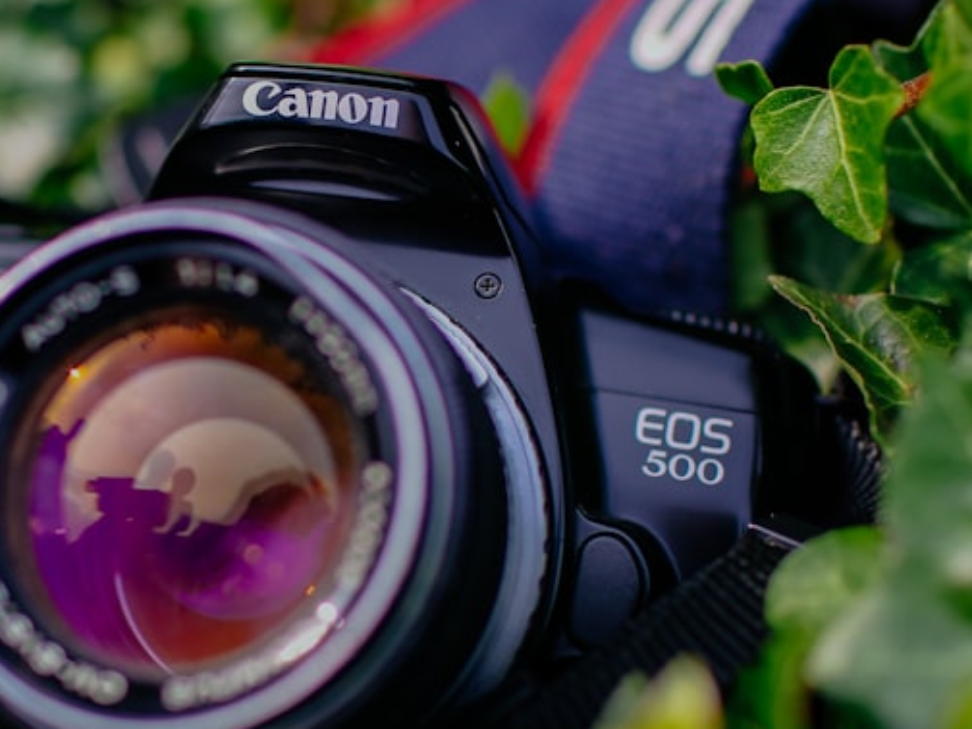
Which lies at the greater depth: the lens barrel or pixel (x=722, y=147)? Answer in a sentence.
Between pixel (x=722, y=147) and the lens barrel, the one that lies farther from the camera is pixel (x=722, y=147).
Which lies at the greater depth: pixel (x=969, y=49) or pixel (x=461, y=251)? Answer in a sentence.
Between pixel (x=461, y=251) and pixel (x=969, y=49), the one that lies farther from the camera is pixel (x=461, y=251).
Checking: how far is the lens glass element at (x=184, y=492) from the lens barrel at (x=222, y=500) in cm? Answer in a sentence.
The lens barrel at (x=222, y=500) lies at a distance from the lens glass element at (x=184, y=492) of about 0.5 centimeters.
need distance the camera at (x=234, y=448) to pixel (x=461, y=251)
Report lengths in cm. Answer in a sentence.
As the crow flies, the camera at (x=234, y=448) to pixel (x=461, y=251) is 4.1 centimeters.
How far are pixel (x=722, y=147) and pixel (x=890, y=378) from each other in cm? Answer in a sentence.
distance from pixel (x=722, y=147) to pixel (x=890, y=378) is roughly 5.9 centimeters
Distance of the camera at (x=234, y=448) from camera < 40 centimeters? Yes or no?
Yes.
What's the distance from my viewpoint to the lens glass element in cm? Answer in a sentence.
In this image, the depth of the lens glass element is roughly 22.9 centimeters.
